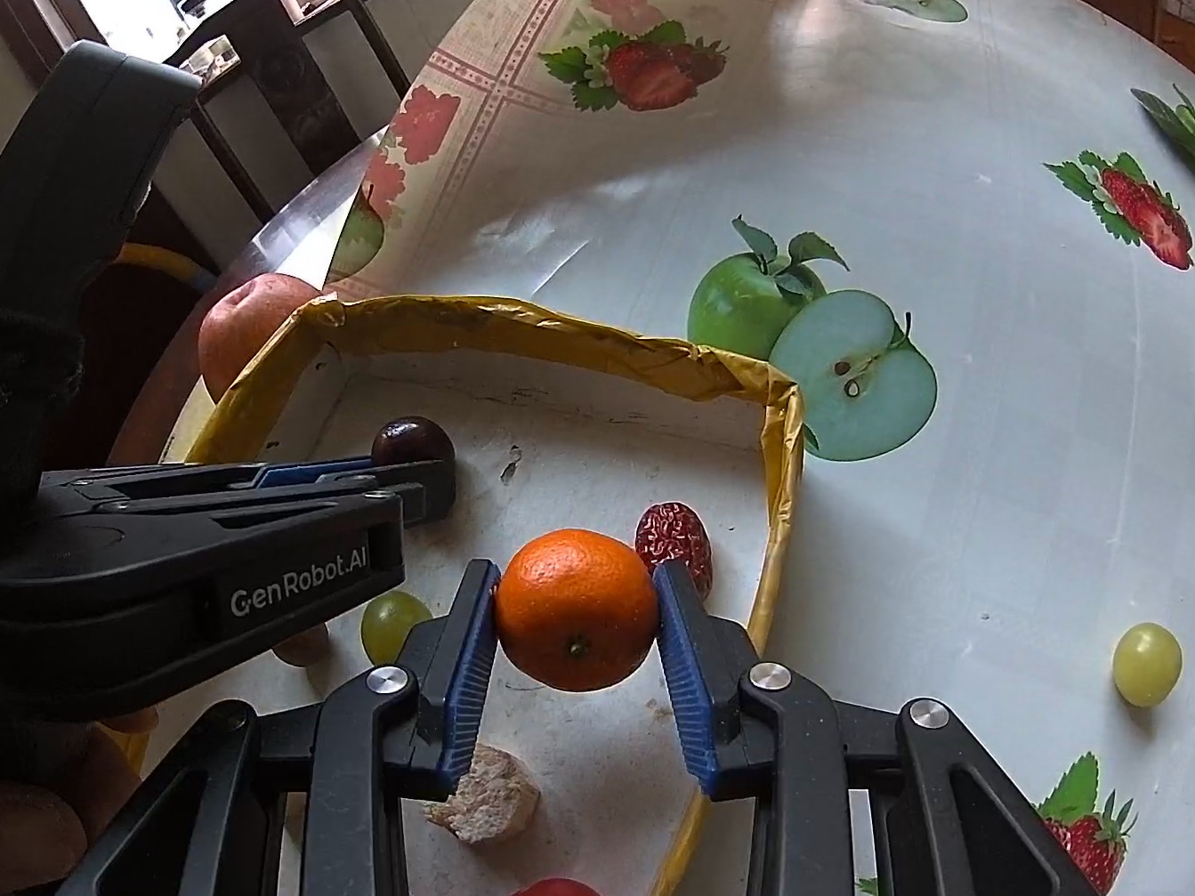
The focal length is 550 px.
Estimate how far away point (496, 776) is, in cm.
12.1
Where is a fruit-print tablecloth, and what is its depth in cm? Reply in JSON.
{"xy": [959, 196], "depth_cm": 15.9}
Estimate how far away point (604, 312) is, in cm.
20.3
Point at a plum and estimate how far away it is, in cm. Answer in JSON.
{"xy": [412, 445], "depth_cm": 17.4}
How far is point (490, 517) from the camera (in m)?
0.18
